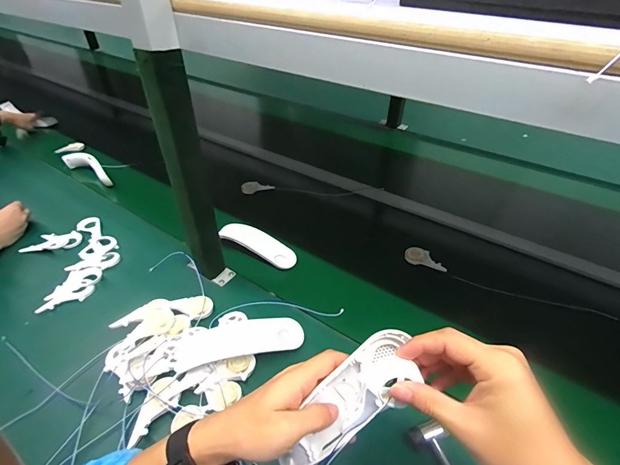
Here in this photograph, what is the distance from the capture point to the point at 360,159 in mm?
1403

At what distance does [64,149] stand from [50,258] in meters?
0.531

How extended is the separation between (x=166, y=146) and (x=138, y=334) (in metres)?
0.293

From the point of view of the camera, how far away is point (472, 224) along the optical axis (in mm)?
814

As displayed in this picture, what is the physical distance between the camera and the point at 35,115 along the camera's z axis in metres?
1.179

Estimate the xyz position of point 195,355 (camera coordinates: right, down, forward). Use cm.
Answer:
(-17.3, 18.7, 51.1)

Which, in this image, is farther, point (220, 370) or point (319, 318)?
point (319, 318)

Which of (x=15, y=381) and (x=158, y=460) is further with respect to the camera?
(x=15, y=381)

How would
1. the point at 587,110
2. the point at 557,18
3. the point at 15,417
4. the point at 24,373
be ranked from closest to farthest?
the point at 587,110 < the point at 557,18 < the point at 15,417 < the point at 24,373

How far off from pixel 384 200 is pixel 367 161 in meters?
0.557

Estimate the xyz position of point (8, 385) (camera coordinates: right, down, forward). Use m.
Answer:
(-0.447, 0.227, 0.501)

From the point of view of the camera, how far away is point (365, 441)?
0.447 m

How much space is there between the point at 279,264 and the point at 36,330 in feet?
1.412

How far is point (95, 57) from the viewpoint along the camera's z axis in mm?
2128

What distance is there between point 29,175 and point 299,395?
113.0 centimetres

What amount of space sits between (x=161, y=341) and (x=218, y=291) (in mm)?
139

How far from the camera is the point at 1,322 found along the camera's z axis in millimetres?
576

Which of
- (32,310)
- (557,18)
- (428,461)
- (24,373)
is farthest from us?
(32,310)

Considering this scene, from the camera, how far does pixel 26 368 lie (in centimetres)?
52.1

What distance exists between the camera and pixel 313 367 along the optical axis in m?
0.301

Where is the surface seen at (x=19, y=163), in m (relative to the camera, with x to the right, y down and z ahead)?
(-0.883, -0.209, 1.028)

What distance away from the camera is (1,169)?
1.010 meters

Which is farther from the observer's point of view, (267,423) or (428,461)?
(428,461)
